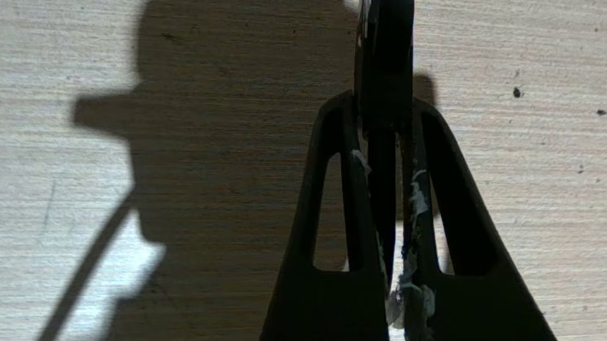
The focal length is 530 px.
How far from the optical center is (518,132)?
0.23m

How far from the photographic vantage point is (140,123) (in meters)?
0.21

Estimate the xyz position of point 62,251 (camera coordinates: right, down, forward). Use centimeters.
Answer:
(-9.2, 3.1, 21.0)

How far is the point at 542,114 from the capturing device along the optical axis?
0.23 m

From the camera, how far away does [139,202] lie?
8.39 inches

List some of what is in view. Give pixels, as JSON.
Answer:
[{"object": "ethernet cable", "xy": [383, 38]}]

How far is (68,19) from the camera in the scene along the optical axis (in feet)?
0.69

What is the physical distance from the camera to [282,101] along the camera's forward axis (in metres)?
0.22

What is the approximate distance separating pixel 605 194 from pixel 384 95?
17.0 cm

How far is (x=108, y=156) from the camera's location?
0.693 ft

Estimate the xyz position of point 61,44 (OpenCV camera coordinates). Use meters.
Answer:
(-0.094, -0.049, 0.209)

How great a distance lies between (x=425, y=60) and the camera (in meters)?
0.22

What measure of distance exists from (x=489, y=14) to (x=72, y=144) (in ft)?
0.60

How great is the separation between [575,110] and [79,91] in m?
0.21

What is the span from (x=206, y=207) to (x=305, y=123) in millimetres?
53
